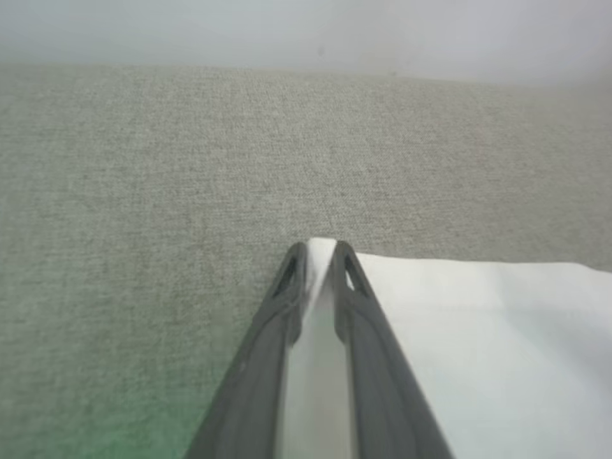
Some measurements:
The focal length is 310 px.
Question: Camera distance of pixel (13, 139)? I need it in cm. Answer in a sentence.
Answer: The z-distance from the camera to pixel (13, 139) is 12 centimeters.

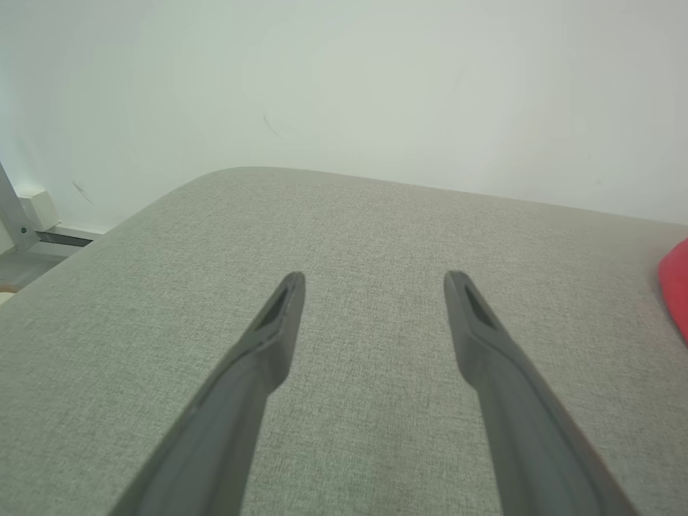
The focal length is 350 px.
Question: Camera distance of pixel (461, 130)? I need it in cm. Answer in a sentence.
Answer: The z-distance from the camera to pixel (461, 130) is 57 centimeters.

